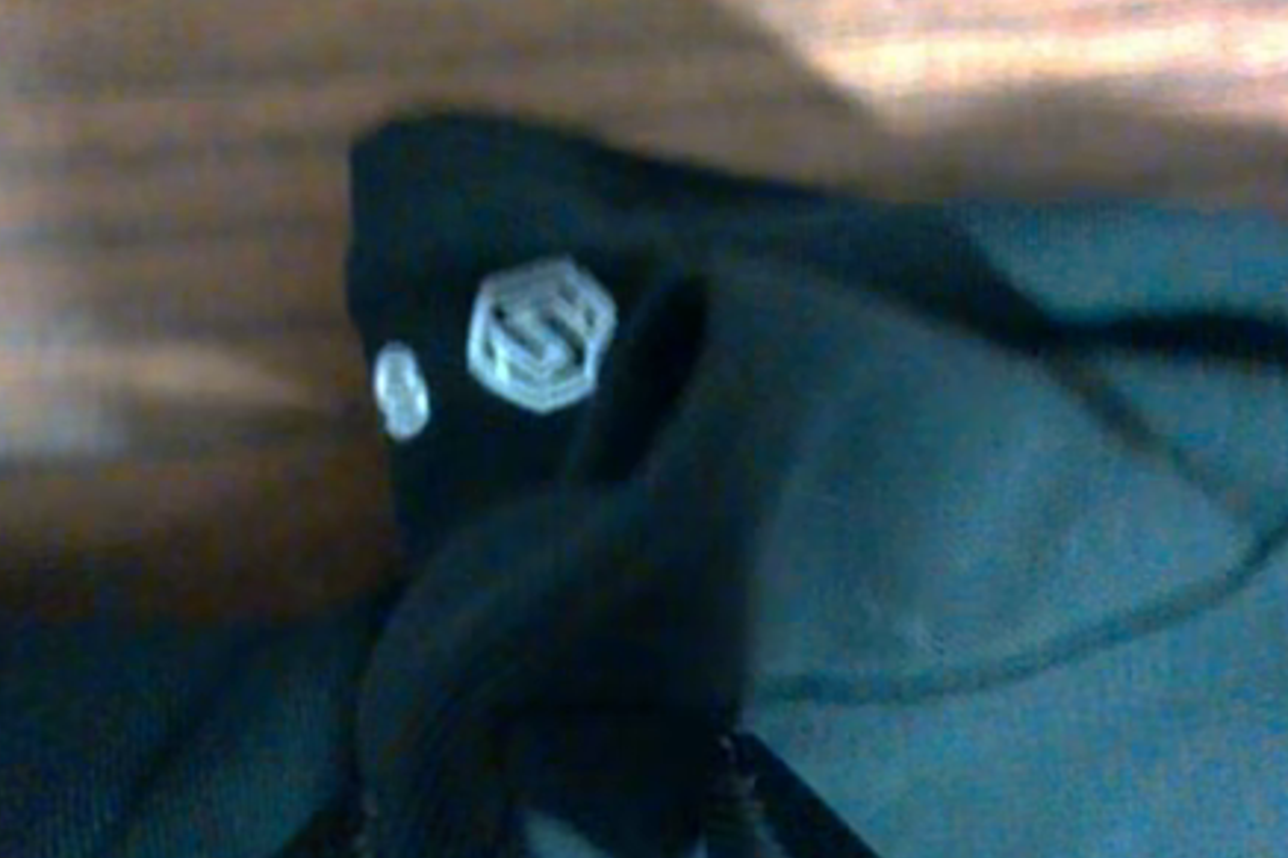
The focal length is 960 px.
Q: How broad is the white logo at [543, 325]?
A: Edge to edge, the white logo at [543, 325] spans 16 millimetres.
